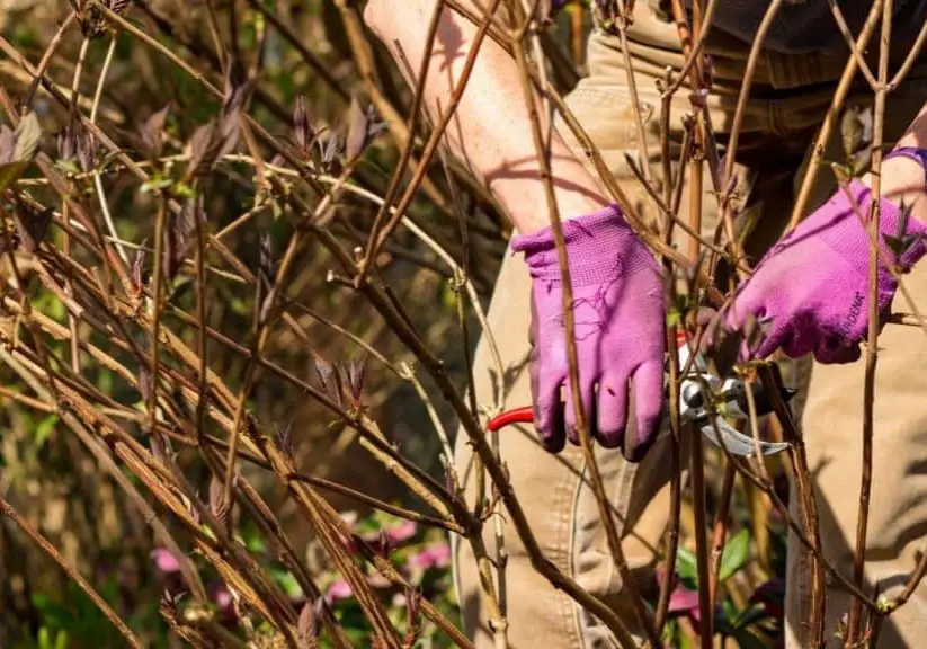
> How wide does the hand have to open to take the purple gardening glove at pixel 599,332? [metres] A rough figure will do.
0.1
> Q: distance between the pruning shears at pixel 701,406 and the purple gardening glove at pixel 599,332? [metres] A rough figure will do.
0.1
> Could you tell me whether the pruning shears would fit into a gap 0.1 meters wide?
Yes.
> From the image, estimate how long the pruning shears really is. [metres] A rough figure will do.
0.2
